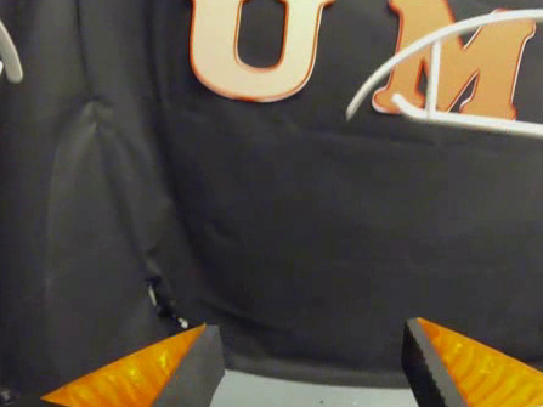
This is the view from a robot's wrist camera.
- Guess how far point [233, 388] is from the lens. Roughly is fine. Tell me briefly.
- I'd say 114 cm.
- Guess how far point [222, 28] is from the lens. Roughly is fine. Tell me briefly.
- I'd say 73 cm.
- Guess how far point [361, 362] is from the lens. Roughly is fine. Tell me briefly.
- I'd say 116 cm.
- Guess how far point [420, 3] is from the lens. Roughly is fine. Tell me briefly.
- I'd say 66 cm.
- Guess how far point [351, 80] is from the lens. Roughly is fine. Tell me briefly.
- I'd say 76 cm.
